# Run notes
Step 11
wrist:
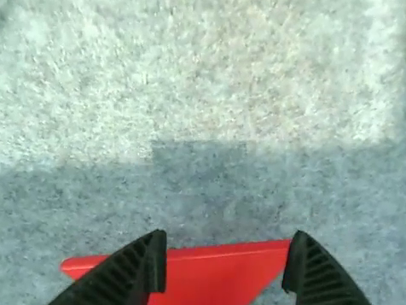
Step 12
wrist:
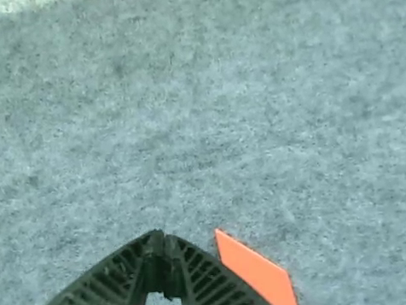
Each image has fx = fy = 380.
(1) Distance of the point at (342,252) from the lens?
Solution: 16.7 centimetres
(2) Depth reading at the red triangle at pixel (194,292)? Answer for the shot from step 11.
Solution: 15.1 centimetres
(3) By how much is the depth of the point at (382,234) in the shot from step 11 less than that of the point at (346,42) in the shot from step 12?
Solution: 4.4 centimetres
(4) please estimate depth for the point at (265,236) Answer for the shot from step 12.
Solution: 17.0 centimetres
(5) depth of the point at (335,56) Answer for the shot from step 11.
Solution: 14.0 centimetres
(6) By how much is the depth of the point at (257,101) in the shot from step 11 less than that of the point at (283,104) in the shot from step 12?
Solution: 4.6 centimetres
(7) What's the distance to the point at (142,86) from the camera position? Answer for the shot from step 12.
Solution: 19.5 centimetres
